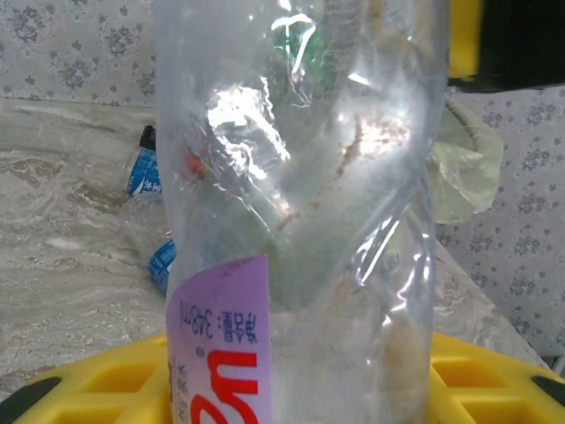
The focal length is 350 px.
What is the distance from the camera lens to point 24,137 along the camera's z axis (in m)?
0.454

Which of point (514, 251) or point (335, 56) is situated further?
point (514, 251)

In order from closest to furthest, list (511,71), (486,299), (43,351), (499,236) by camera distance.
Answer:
(511,71)
(43,351)
(486,299)
(499,236)

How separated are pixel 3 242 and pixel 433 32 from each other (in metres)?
0.437

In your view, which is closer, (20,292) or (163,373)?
(163,373)

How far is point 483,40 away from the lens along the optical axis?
0.139 meters

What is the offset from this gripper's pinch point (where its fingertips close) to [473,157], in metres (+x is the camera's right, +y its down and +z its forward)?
(0.135, -0.075, 0.158)

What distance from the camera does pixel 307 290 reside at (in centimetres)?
5.4

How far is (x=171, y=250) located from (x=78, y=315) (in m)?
0.108

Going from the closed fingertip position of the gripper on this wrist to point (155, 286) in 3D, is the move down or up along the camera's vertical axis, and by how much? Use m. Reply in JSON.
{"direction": "down", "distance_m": 0.050}

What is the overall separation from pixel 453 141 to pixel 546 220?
43.7 centimetres

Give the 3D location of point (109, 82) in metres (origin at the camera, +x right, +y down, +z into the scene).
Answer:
(-0.295, -0.217, 0.573)

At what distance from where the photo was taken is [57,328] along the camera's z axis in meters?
0.325

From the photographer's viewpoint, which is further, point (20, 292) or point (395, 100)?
point (20, 292)

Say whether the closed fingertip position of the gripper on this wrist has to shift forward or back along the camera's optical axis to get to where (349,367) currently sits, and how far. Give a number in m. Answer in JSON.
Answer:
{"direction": "back", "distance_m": 0.039}

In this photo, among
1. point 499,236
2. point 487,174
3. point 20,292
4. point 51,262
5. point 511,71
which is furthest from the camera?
point 499,236

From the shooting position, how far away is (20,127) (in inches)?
18.16

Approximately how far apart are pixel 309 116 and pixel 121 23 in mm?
585

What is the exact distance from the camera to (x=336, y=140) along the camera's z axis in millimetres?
60

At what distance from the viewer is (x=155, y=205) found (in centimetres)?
40.2

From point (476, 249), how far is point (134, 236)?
27.78 inches

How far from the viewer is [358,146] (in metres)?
0.060

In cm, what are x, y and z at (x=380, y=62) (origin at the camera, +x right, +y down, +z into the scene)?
(1.7, -2.7, 6.3)

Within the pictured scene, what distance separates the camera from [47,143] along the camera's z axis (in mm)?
464

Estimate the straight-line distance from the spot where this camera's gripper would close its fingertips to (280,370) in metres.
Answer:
0.043

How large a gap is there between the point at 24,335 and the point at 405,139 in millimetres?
378

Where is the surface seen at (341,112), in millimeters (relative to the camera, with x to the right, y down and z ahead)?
(10, -18, 61)
